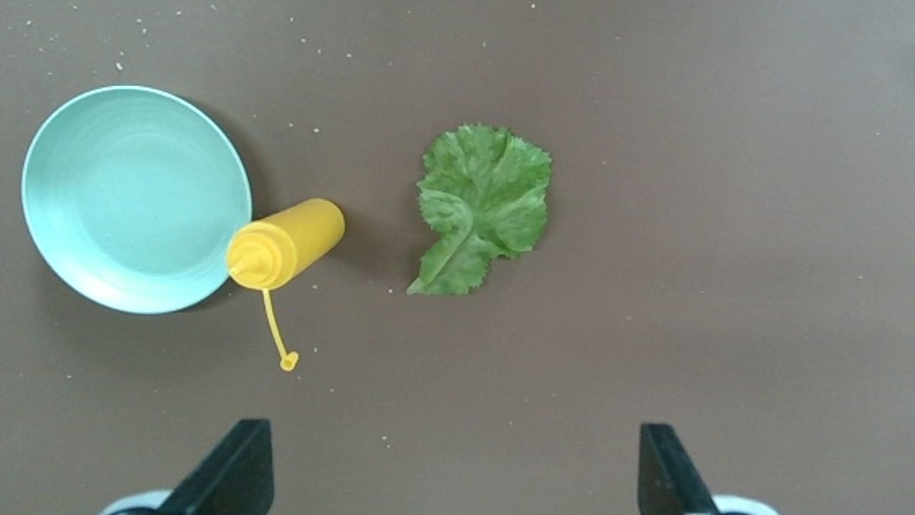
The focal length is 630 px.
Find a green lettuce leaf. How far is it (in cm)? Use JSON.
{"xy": [483, 208], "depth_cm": 54.8}
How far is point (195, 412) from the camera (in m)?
0.593
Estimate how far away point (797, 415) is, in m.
0.589
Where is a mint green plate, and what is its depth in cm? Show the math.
Location: (135, 200)
Edge pixels: (91, 300), (176, 96)
Size in pixels = √((176 − 91)² + (300 − 96)²) = 221 px
True size ≈ 19.9 cm
Depth = focal length × true size / size in pixels = 630 × 19.9 / 221 = 56.7 cm
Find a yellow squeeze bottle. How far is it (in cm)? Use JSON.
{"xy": [284, 243], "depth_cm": 42.2}
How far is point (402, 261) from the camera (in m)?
0.568
